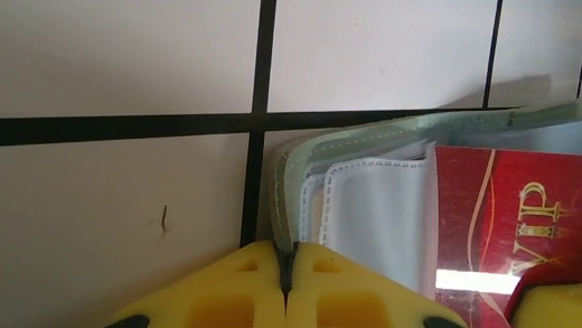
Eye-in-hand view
Trimming a strip off just one side edge, which side, left or right, would you crop to cut out the red credit card at (517, 221) but keep the pale blue-grey pockets at (377, 209)?
Right.
From which side should air be blown at the red credit card at (517, 221) to move it toward the photo's middle, left or right?
Right.
